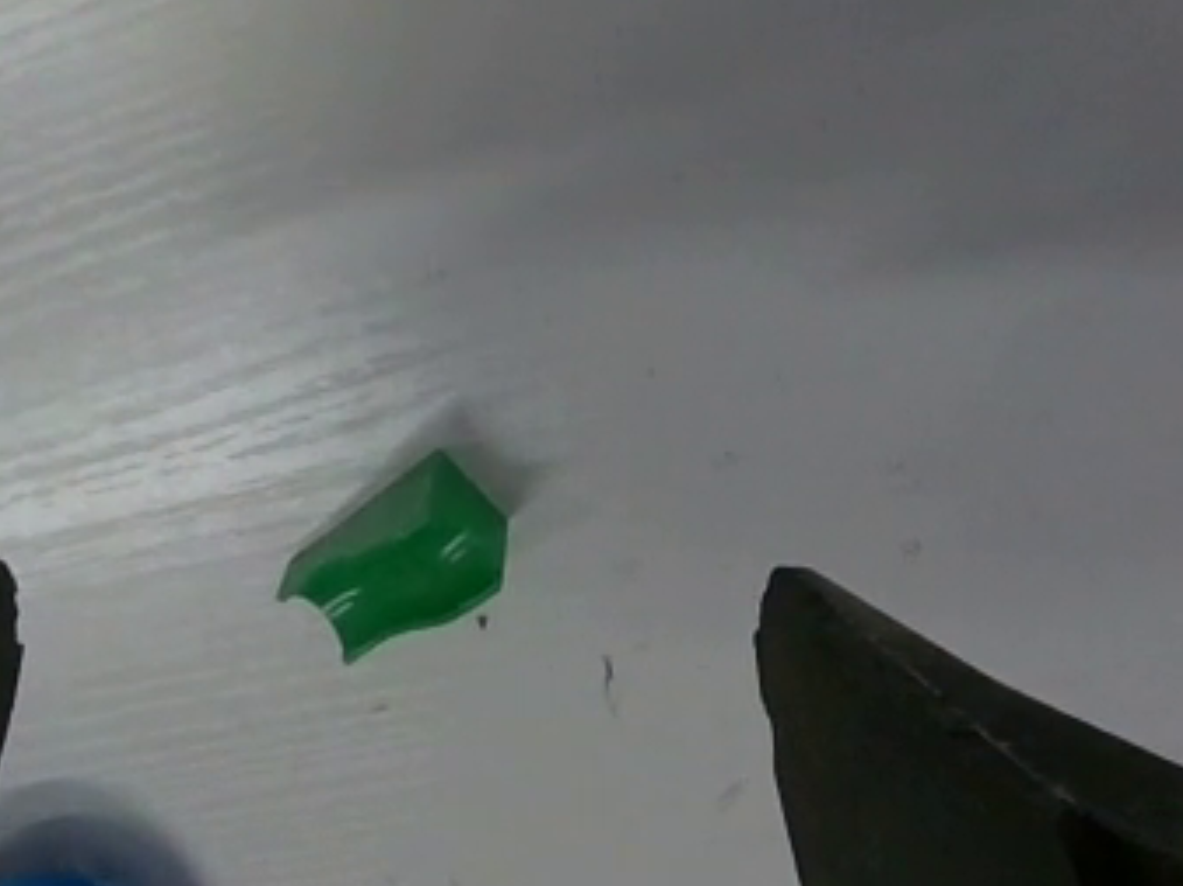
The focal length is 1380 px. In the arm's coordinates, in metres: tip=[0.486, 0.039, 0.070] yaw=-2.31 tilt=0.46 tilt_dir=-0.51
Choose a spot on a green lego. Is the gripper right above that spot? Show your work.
Green lego: pixel (404, 551)
Spot straight below the gripper: (439, 406)
Offset right in the image ≈ -0.004 m
Offset up in the image ≈ -0.017 m
Image right, in the arm's axes = (cos(yaw), sin(yaw)) = (cos(-2.31), sin(-2.31)) = (-0.674, -0.739)
Image up, in the arm's axes = (-sin(yaw), cos(yaw)) = (0.739, -0.674)
Move = offset right × image right + offset up × image up = -0.004 × (-0.674, -0.739) + (-0.017) × (0.739, -0.674) = (-0.010, 0.014) m
Goal = tip + move = (0.486, 0.039) + (-0.010, 0.014) = (0.476, 0.053) m
Length of the move = √((-0.010)² + 0.014²) = 0.017 m
Lined up (within 0.02 m)? 0.017 < 0.02, so yes
